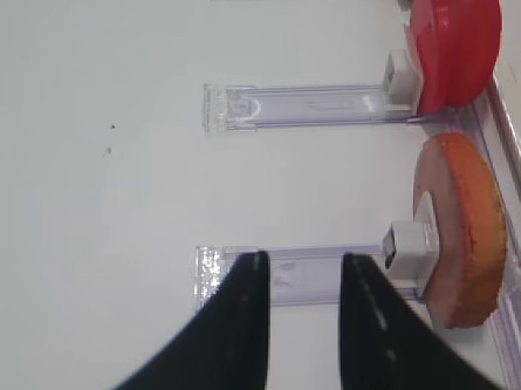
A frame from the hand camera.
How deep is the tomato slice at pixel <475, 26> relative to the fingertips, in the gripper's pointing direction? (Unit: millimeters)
244
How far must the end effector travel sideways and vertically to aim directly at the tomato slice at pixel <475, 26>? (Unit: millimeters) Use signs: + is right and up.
(106, 10)
